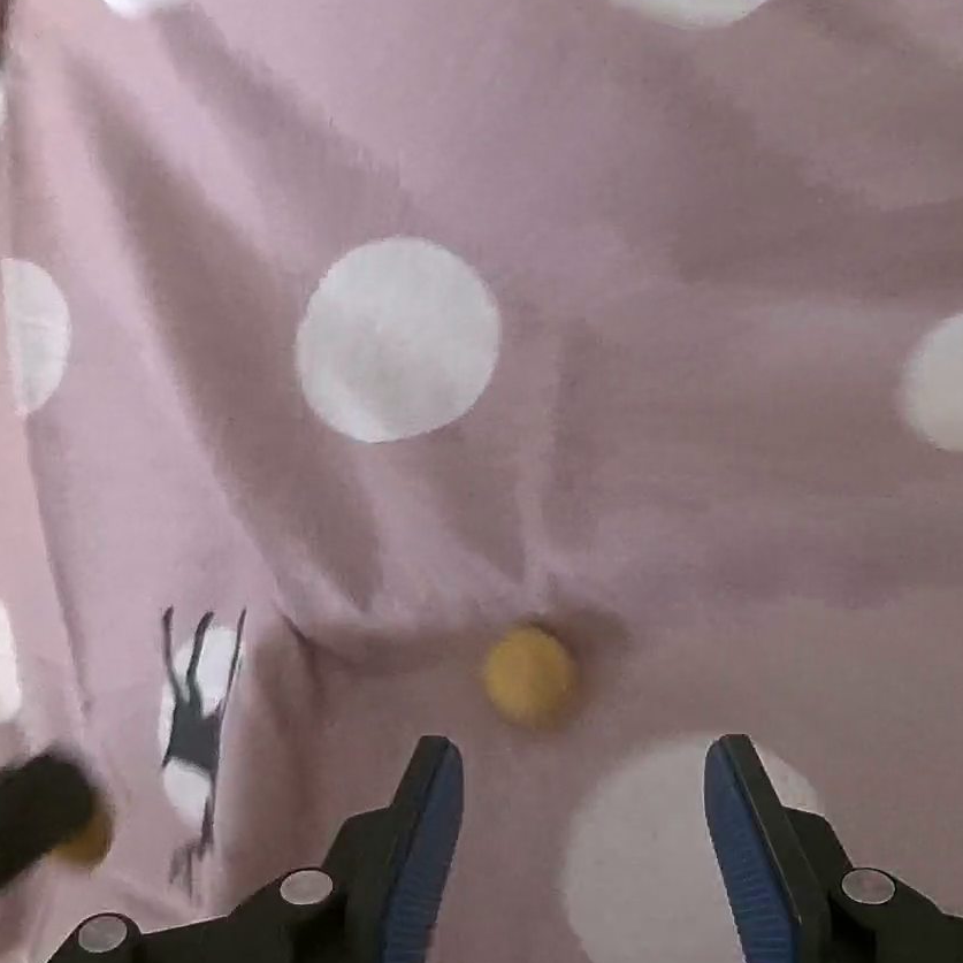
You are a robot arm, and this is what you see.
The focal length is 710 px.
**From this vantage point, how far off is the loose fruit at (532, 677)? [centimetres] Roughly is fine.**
19 centimetres

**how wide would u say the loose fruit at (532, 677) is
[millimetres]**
29 millimetres

